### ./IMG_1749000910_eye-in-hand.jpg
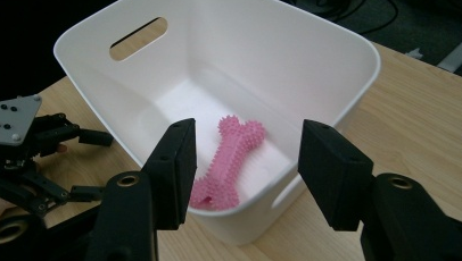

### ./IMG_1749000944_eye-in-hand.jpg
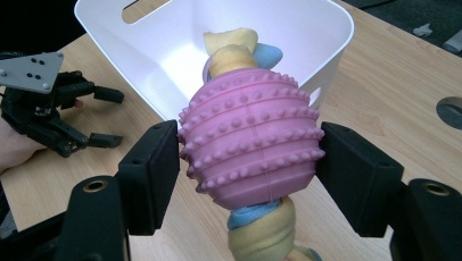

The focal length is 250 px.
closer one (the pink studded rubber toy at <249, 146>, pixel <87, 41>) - the pink studded rubber toy at <249, 146>
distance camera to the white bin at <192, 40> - 0.407 meters
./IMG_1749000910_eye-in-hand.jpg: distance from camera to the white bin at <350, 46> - 0.197 meters
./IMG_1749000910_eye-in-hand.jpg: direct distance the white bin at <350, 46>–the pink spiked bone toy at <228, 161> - 0.154 meters
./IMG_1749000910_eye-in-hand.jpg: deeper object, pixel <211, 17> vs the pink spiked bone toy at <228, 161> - pixel <211, 17>
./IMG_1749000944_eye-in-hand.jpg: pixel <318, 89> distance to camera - 0.237 meters
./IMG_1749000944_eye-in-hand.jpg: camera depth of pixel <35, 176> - 0.344 meters
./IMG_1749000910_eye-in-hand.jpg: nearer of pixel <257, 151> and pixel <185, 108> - pixel <257, 151>
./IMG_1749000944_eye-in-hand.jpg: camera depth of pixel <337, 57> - 0.199 meters
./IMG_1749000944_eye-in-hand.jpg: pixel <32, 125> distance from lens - 0.275 meters
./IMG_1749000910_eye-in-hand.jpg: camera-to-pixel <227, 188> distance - 0.254 meters
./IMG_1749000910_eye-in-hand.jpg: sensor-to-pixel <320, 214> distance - 0.260 meters
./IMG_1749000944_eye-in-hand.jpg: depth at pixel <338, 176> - 0.085 meters
